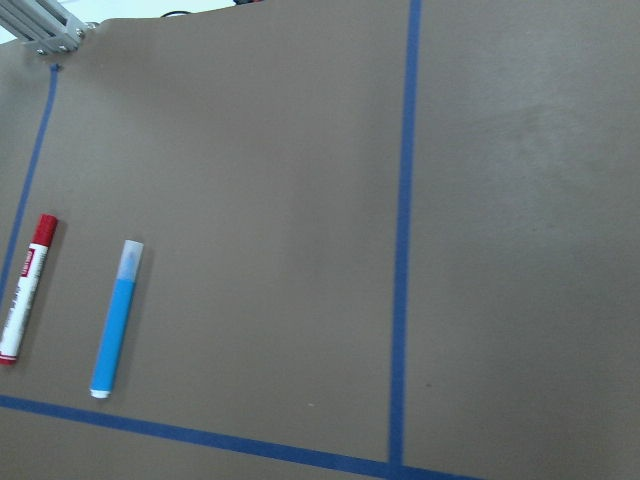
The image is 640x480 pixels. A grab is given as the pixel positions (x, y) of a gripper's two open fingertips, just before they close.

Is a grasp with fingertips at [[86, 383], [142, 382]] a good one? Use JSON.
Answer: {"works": false, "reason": "off_balance"}

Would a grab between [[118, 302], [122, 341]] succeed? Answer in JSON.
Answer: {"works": false, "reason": "too_narrow"}

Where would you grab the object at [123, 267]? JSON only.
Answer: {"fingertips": [[105, 315], [137, 319]]}

